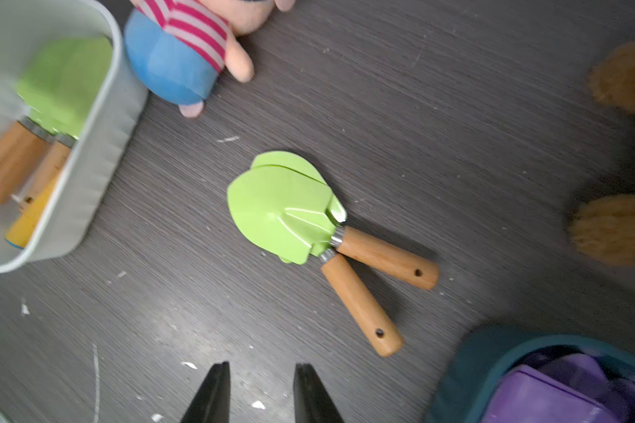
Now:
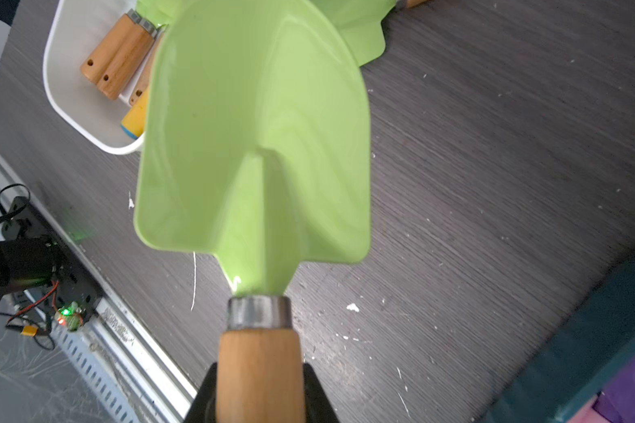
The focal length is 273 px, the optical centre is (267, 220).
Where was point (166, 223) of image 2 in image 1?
moved
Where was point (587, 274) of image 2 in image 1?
[442, 352]
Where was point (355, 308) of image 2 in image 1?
[261, 405]
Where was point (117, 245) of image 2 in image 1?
[7, 359]
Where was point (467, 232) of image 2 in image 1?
[349, 322]
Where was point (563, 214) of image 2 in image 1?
[418, 302]
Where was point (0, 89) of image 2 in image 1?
out of view
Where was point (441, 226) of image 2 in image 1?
[327, 318]
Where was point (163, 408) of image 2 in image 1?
out of view
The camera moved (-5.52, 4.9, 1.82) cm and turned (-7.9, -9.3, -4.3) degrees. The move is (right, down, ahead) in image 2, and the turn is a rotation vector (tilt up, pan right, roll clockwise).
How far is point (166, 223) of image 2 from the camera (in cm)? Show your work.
In image 1: it moved, so can't triangulate
Depth ≈ 7.8 cm
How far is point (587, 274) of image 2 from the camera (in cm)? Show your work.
In image 1: (442, 352)
Lens distortion: small, but non-square pixels can throw off triangulation
Depth ≈ 19.7 cm
